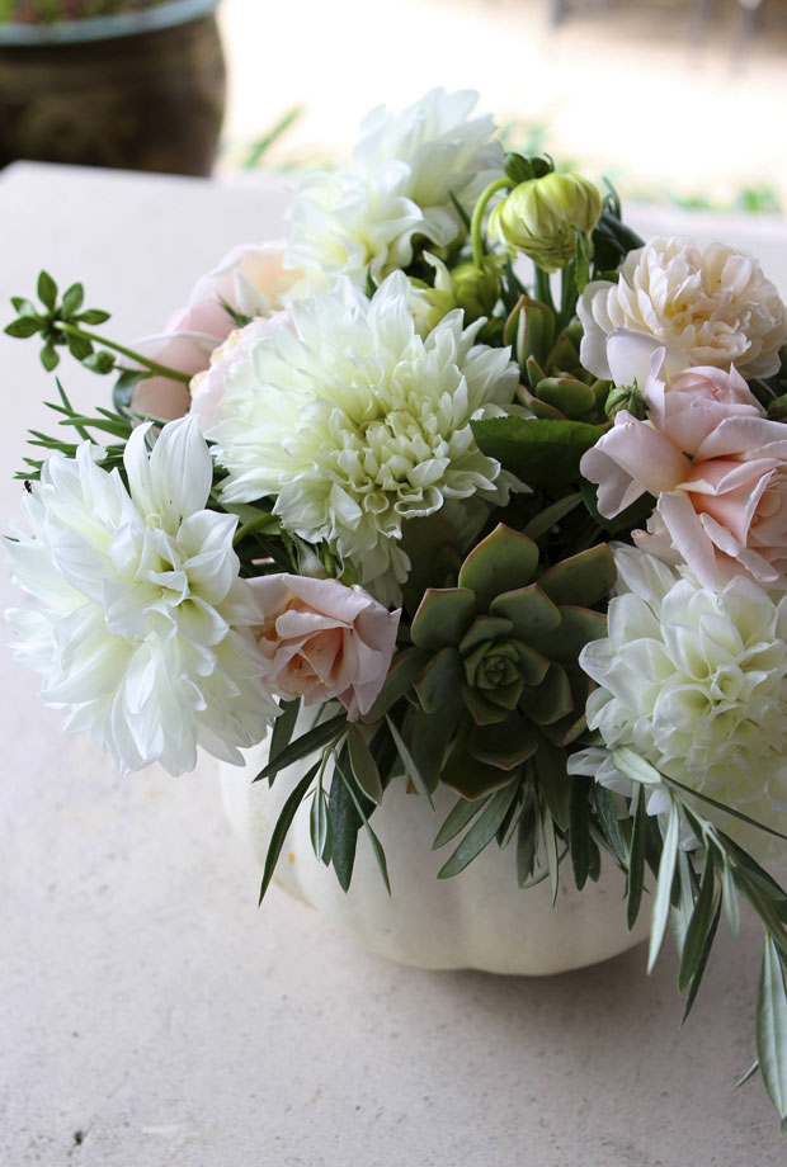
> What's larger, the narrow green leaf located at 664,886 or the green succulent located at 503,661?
green succulent
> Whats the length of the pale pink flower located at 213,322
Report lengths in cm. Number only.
10.4
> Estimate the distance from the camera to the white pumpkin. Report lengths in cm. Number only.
83.2
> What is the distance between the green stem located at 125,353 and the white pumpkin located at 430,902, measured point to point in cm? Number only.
28.0
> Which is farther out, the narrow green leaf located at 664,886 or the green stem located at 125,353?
green stem
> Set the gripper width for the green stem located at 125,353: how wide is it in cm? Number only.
0.3
